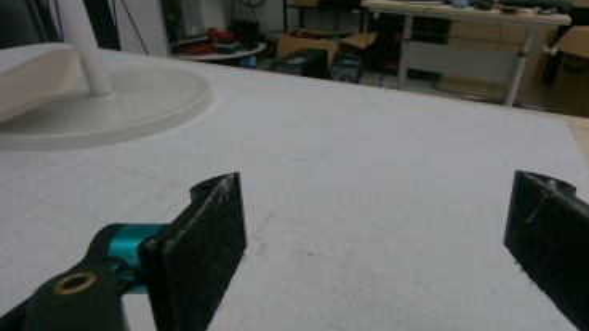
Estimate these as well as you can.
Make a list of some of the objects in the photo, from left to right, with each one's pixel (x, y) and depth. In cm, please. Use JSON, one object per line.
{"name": "white round base stand", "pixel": [144, 101], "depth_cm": 33.3}
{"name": "black plastic box", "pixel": [309, 61], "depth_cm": 174.3}
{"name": "brown cardboard box", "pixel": [333, 43], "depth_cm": 245.0}

